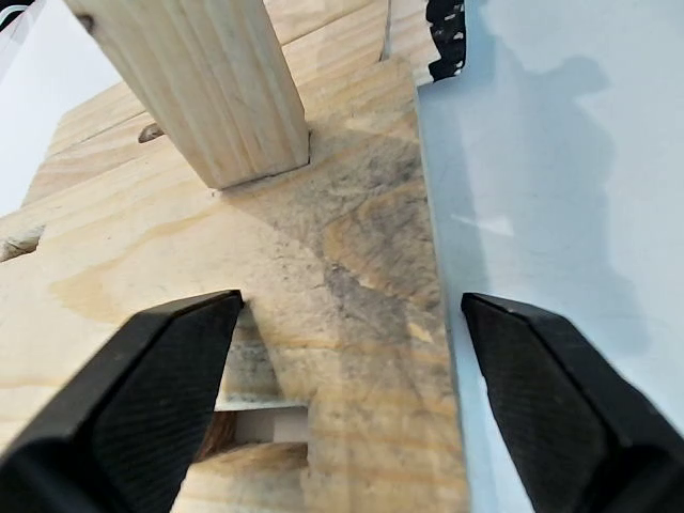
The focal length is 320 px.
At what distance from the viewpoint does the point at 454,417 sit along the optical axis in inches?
2.91

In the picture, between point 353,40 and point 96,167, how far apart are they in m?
0.152

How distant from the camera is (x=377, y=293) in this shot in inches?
3.55

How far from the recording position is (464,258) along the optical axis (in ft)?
0.371

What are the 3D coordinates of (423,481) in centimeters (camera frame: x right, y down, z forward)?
(1.6, 4.5, 7.1)

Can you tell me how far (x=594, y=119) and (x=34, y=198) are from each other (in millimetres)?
284

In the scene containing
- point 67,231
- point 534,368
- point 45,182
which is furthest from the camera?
point 45,182

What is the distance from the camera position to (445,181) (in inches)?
4.99

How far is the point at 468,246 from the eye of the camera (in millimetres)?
114

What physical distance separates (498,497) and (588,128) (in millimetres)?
124

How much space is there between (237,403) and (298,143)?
8.6cm

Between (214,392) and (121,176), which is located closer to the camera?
(214,392)

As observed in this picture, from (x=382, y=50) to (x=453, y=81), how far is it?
0.034 metres

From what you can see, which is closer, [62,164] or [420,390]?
[420,390]

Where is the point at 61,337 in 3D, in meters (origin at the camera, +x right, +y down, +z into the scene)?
(-0.110, 0.022, 0.123)

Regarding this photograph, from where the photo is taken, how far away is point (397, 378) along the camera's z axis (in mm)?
80

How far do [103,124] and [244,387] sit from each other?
206 millimetres

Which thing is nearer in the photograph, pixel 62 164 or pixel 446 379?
pixel 446 379

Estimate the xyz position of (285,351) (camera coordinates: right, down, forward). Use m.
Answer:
(-0.018, 0.021, 0.092)

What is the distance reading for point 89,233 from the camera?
0.143m

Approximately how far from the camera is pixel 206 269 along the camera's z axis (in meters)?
0.112

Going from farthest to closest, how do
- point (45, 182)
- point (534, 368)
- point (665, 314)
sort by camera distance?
1. point (45, 182)
2. point (665, 314)
3. point (534, 368)

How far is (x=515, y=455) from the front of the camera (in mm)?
71
